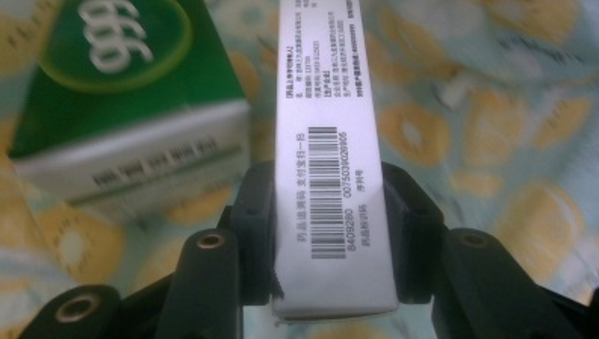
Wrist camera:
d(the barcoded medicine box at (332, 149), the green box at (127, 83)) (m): 0.08
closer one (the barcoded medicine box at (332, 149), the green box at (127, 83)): barcoded medicine box
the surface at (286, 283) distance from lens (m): 0.07
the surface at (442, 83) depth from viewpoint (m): 0.23
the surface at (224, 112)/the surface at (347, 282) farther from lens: surface at (224, 112)
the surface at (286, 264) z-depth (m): 0.07
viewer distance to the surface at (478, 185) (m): 0.20
